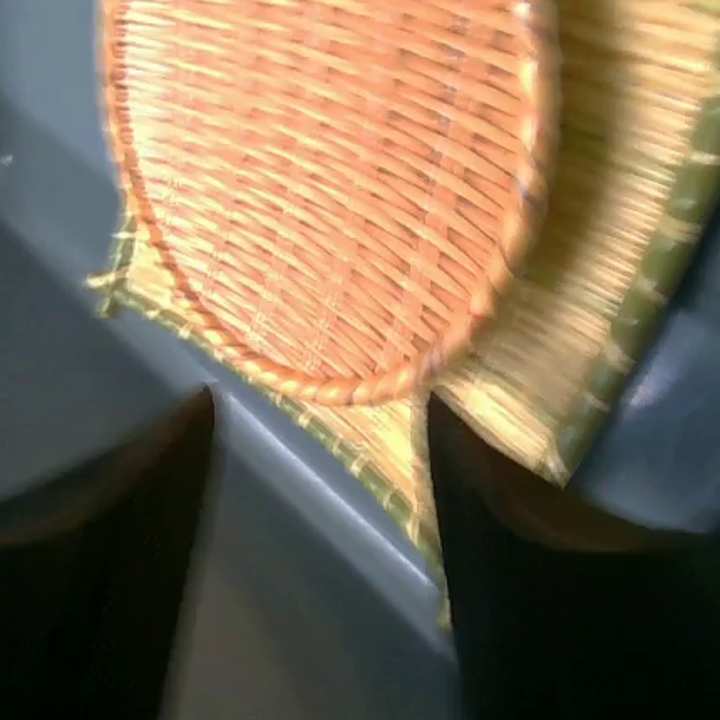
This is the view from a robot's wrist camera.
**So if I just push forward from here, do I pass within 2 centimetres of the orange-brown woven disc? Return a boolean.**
false

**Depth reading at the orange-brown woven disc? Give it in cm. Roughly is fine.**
The camera is 16 centimetres from the orange-brown woven disc.

